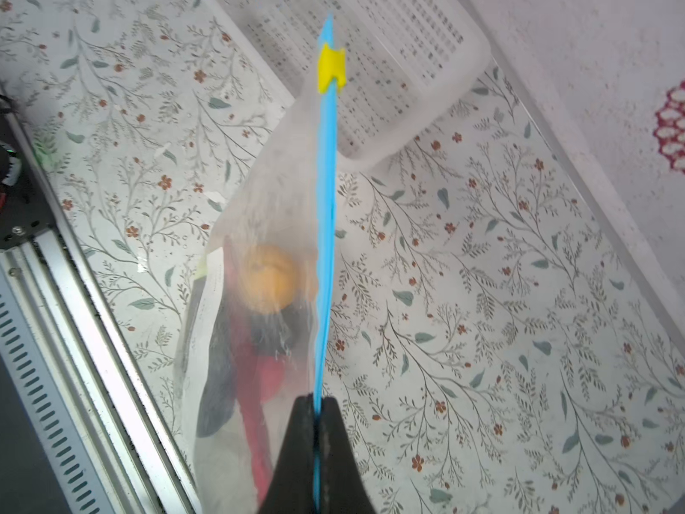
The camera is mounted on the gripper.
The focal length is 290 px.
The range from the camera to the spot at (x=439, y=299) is 17.5 inches.
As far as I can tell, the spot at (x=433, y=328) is 17.2 inches from the camera.
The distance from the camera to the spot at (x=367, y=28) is 18.5 inches.
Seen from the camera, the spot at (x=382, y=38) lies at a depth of 18.4 inches.
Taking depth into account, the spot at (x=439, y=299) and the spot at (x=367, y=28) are 16.7 inches apart.
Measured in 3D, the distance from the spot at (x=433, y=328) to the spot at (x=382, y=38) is 17.2 inches.
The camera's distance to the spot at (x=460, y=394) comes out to 17.1 inches.
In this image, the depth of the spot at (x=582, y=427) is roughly 18.3 inches.
